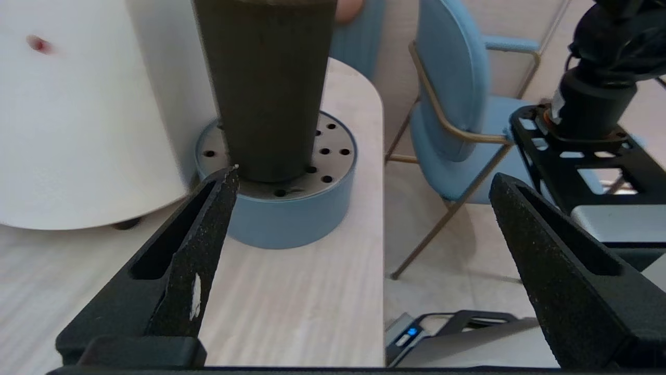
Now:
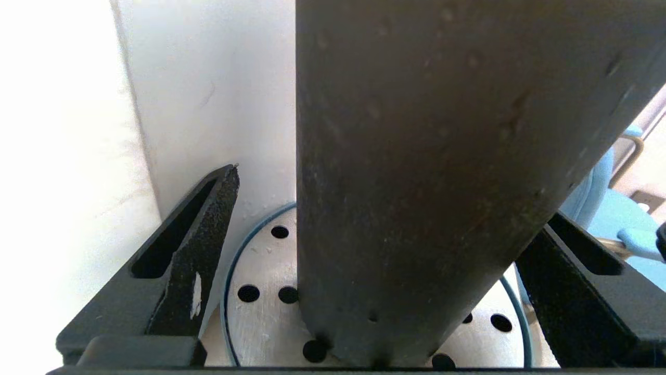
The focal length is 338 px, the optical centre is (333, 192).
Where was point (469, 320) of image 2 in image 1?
[326, 152]
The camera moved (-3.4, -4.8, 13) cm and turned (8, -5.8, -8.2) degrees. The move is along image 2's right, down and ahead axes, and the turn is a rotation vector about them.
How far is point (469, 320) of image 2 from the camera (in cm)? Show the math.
Same point in image 1: (326, 152)
Lens distortion: small
Without the rotation = (326, 152) rotated by (-8, 5.8, 8.2) degrees = (363, 201)
Disparity in y = 201 - 320 = -119 px
Pixels from centre = 201 - 192 = 9 px
Depth = (focal length * move down - pixels from centre * move ahead) / disparity = (338 * (-4.8) - 9 * 13) / (-119) = (-1622.4 - 117) / (-119) = -1739.4 / (-119) = 14.6 cm
